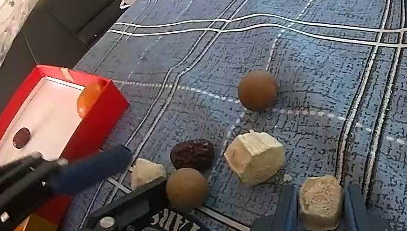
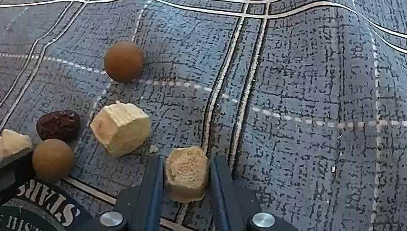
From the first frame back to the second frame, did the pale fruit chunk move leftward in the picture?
Yes
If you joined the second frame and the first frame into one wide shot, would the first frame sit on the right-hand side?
No
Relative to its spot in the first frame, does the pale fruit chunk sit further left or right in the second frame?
Left
